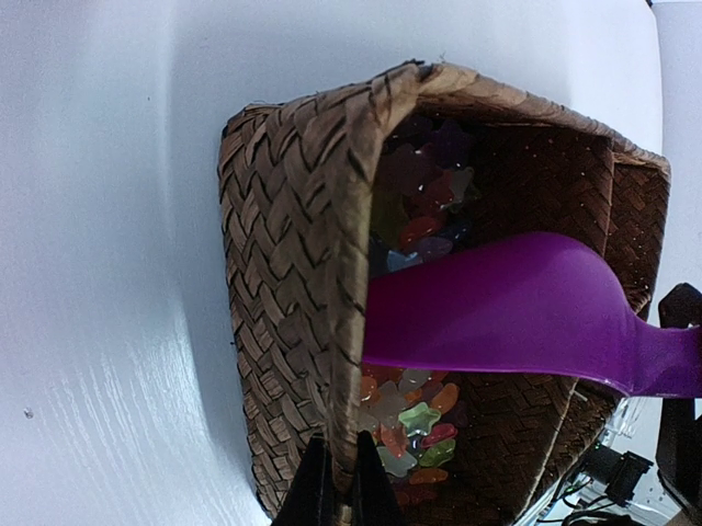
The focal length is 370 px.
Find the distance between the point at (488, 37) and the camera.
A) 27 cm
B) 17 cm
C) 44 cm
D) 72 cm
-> B
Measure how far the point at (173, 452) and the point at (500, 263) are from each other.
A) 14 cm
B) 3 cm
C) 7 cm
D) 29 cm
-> A
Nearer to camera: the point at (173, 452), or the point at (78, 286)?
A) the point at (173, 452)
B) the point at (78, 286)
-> B
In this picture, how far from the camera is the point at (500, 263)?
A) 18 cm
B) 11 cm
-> B
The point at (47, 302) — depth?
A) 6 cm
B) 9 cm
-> B
